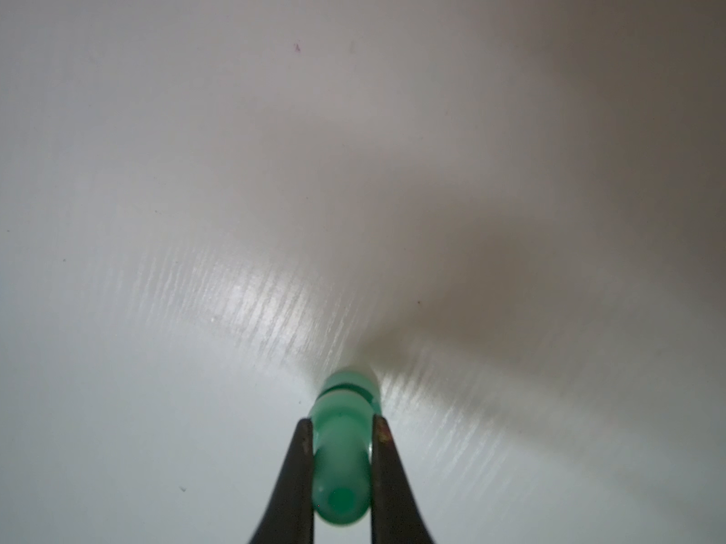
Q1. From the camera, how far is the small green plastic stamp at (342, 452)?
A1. Roughly 80 millimeters.

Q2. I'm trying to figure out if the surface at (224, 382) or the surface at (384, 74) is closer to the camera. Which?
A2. The surface at (384, 74) is in front.

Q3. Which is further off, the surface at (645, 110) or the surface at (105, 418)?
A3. It's the surface at (105, 418).

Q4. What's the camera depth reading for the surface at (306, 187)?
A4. Estimated at 102 millimeters.

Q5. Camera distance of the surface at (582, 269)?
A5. Roughly 110 millimeters from the viewpoint.

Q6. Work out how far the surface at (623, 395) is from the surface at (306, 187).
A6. Straight line: 135 millimeters.

